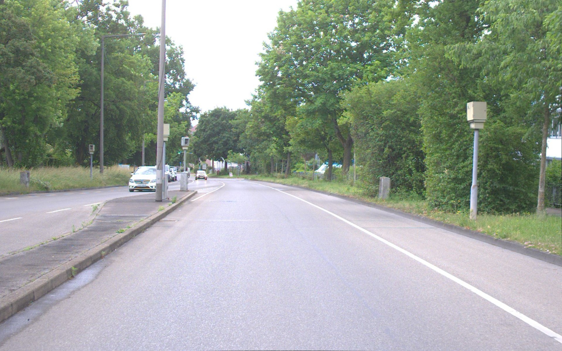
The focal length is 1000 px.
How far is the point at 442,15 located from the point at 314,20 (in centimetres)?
3682

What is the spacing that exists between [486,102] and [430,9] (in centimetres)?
645

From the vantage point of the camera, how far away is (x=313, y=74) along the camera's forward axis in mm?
69399

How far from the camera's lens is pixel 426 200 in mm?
35194

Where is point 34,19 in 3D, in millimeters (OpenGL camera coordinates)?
(-14119, 8778, -57909)

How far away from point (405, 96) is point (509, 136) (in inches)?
479

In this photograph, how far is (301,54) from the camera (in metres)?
66.7

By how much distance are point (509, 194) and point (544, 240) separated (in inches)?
396

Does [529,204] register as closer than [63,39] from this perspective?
Yes

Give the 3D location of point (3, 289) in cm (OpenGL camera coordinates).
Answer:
(-304, -129, -1108)

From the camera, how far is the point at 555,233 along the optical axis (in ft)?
61.2

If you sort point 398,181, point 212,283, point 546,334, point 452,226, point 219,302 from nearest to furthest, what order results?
point 546,334, point 219,302, point 212,283, point 452,226, point 398,181

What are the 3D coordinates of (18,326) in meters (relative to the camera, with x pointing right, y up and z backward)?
(-2.44, -1.44, -9.38)

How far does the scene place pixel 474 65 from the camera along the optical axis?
24.0 meters

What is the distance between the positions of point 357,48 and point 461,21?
3735 centimetres

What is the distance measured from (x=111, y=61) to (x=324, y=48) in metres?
19.0

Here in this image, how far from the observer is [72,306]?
1070 centimetres

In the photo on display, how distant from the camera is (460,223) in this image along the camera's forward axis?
2384 centimetres

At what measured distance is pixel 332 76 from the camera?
6403 centimetres

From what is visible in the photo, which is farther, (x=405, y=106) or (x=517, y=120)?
(x=405, y=106)

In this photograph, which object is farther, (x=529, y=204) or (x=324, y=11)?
(x=324, y=11)

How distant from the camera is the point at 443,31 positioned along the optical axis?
28.0 m

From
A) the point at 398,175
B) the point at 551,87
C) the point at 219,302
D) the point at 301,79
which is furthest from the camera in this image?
the point at 301,79
